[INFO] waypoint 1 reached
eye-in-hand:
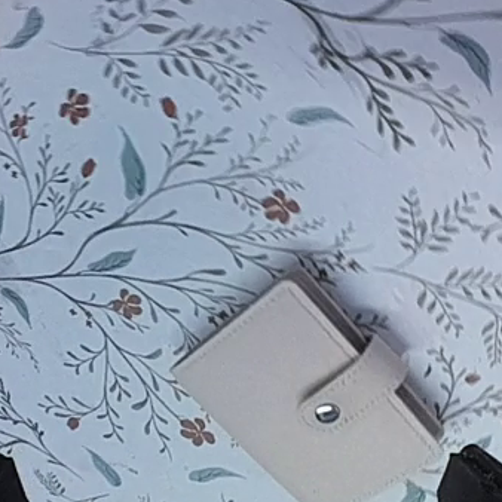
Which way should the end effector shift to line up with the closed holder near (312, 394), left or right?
Right
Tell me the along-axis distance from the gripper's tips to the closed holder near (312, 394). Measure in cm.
8.4 centimetres
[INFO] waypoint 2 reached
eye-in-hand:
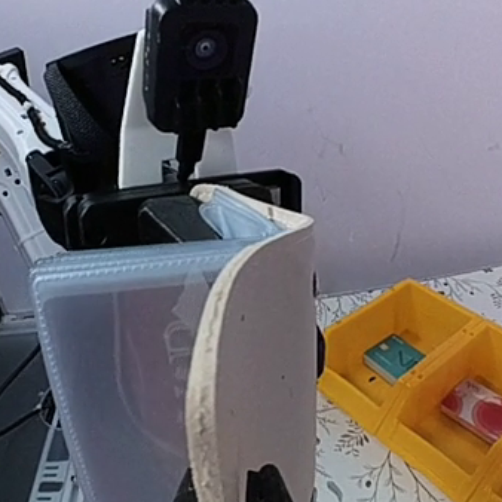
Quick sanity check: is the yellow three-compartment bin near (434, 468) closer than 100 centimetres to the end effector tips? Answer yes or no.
Yes
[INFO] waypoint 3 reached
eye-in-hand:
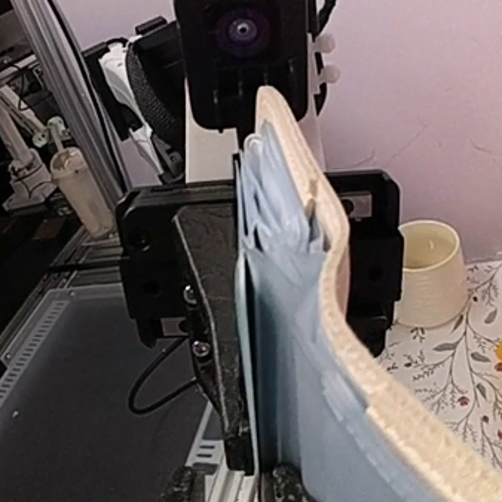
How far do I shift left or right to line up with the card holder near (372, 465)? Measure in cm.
1.4 centimetres to the right
